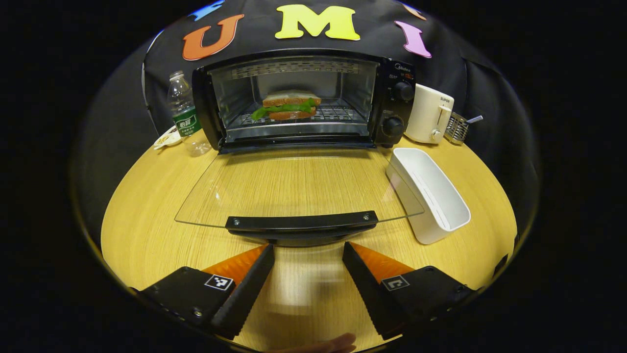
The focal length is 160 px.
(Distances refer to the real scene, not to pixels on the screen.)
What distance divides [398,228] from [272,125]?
0.790 feet

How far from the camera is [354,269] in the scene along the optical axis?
0.346 feet

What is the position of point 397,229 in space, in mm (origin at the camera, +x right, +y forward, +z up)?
(100, 153, -66)

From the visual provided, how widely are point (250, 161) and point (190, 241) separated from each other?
168 mm

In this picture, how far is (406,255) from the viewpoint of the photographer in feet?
0.42

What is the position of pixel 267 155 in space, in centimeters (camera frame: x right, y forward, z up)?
(-7.3, 25.1, 4.6)

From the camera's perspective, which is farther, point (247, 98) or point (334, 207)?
point (247, 98)

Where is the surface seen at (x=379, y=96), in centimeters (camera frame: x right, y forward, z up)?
(9.6, 17.7, 13.3)

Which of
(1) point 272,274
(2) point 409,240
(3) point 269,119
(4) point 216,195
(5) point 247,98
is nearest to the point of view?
(1) point 272,274

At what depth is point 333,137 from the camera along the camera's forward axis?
0.23 metres

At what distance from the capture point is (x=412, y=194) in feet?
0.50

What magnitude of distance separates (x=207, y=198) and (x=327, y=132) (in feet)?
0.69

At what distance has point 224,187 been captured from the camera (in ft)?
0.65

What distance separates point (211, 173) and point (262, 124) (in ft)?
0.40

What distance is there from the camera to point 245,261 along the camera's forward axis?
101mm

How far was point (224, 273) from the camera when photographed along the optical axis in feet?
0.25

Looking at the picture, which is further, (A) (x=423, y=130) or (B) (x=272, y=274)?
(A) (x=423, y=130)

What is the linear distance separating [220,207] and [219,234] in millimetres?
43

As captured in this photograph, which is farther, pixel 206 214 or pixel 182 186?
pixel 182 186

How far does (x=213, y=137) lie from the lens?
209 mm

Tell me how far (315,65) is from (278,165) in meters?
0.23

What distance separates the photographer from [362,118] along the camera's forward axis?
0.24 meters

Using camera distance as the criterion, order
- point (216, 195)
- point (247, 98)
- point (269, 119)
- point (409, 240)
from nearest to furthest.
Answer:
point (409, 240)
point (216, 195)
point (269, 119)
point (247, 98)
